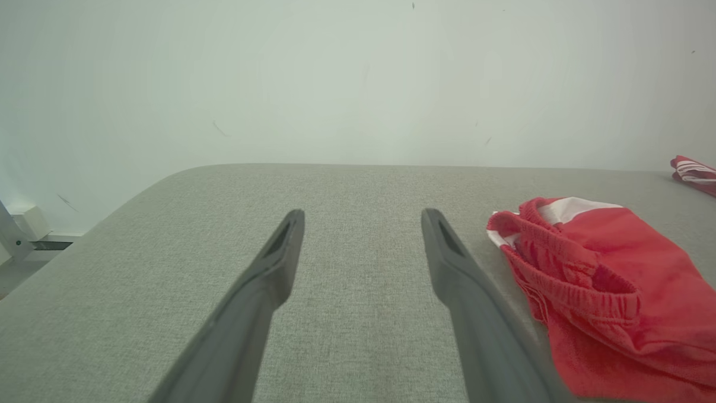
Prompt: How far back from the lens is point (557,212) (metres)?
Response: 0.267 metres.

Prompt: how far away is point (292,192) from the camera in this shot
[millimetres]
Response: 395 millimetres.

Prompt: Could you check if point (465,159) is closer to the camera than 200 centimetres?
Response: Yes.

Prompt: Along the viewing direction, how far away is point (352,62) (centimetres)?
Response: 57.9 centimetres.

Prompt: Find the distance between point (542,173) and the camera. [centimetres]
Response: 46.5 centimetres.

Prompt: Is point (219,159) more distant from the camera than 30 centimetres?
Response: Yes.

